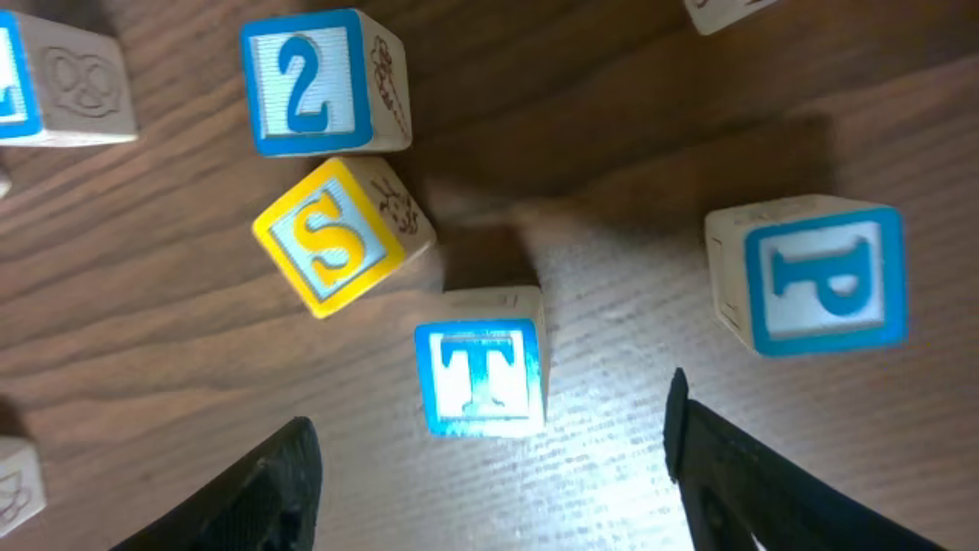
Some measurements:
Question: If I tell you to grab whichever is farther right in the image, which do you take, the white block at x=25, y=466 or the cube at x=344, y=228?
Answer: The cube

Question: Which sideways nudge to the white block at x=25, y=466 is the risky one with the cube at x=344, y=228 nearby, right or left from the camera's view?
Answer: Right

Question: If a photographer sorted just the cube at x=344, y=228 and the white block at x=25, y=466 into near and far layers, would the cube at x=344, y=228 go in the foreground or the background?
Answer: The foreground

